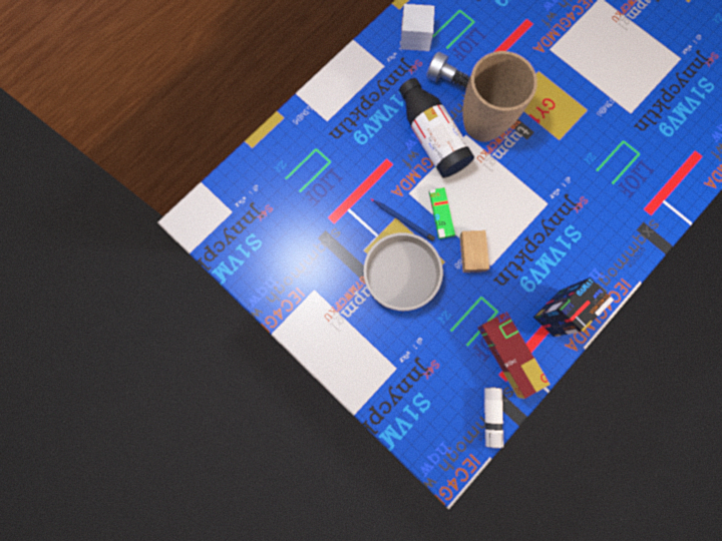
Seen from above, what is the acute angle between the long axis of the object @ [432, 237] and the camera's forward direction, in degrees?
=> 55
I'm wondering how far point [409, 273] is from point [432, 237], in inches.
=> 2
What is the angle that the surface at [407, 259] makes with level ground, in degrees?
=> 0
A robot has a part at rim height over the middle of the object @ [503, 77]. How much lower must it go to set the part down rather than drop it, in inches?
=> 4
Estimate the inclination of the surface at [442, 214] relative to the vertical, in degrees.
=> 90
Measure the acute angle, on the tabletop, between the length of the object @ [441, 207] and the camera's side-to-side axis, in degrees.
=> 80
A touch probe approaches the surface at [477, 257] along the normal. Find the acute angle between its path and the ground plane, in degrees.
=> 90
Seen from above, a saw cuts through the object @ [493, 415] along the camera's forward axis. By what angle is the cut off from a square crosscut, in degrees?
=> 88
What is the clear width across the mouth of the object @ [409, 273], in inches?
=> 4
